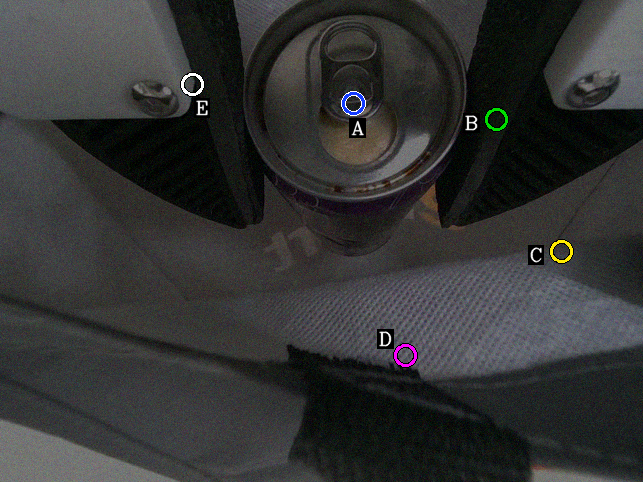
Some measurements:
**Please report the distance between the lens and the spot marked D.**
85 millimetres

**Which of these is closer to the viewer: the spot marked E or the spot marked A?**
The spot marked E

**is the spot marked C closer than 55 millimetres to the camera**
No

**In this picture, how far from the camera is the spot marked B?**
76 millimetres

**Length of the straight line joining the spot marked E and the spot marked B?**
57 millimetres

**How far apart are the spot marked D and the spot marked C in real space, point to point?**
43 millimetres

